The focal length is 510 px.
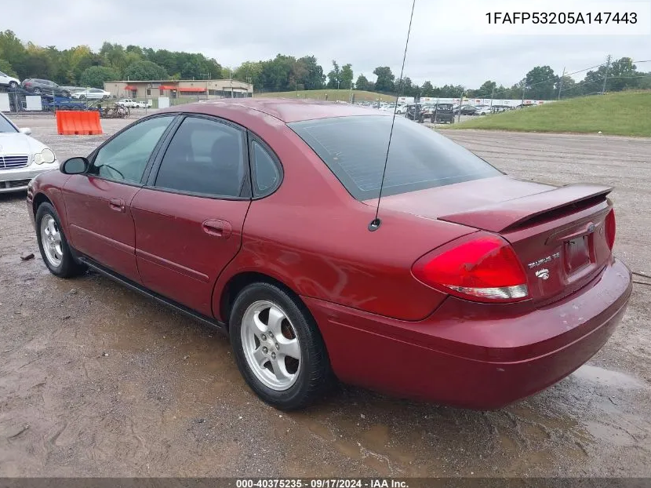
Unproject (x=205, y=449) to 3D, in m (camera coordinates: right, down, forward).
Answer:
(-0.58, 0.99, 2.47)

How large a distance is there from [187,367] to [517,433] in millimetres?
1945

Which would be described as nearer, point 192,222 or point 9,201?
point 192,222

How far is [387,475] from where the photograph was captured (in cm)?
231

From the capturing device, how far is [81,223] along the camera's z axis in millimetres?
4017

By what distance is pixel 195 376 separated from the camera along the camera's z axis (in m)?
3.10

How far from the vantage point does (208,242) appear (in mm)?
2852

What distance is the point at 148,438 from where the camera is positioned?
2.54 metres

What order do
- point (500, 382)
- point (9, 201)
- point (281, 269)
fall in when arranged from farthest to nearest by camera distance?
point (9, 201)
point (281, 269)
point (500, 382)

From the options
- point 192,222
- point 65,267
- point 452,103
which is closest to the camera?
point 192,222

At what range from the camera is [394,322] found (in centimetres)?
213

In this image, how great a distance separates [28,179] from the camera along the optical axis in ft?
26.4

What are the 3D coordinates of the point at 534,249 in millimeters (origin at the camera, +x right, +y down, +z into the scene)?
(847, 21, 2076)

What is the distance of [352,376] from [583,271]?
1185mm

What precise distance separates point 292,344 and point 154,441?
0.82 meters

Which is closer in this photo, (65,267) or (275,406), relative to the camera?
(275,406)

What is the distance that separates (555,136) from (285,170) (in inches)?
1056

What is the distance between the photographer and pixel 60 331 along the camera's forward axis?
3649mm

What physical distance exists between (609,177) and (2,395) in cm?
1184

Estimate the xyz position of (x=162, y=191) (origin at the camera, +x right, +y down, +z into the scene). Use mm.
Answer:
(-1031, -335, 3244)

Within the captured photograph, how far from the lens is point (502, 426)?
2662 millimetres

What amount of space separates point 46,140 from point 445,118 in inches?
1203

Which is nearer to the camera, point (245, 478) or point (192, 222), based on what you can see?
point (245, 478)
